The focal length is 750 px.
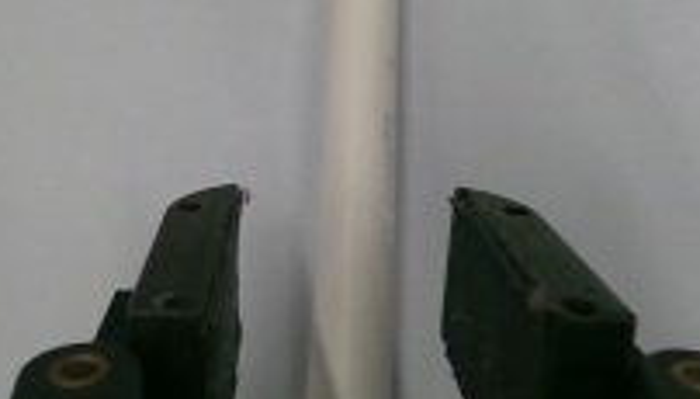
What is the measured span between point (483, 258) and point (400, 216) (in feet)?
0.154

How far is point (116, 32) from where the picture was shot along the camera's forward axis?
0.478 feet

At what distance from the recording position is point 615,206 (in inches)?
5.44

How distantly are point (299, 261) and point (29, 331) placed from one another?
0.049 meters

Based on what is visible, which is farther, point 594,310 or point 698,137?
point 698,137

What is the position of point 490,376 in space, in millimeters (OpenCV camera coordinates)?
(15, 20, 87)

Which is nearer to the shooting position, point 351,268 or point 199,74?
point 351,268

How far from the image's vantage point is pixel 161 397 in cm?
7.2

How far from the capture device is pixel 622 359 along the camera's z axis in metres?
0.073

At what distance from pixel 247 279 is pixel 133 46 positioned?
52mm

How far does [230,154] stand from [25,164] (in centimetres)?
3.9

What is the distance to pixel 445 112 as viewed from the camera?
0.143 m

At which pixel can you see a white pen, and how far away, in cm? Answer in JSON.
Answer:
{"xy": [358, 175], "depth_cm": 12.7}

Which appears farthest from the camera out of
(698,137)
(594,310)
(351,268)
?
(698,137)

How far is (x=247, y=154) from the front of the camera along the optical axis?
13.8 centimetres

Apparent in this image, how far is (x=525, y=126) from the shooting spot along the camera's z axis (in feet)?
0.468

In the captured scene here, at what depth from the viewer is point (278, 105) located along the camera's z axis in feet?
0.465

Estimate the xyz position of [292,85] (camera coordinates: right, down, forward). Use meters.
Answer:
(-0.011, -0.022, 0.143)
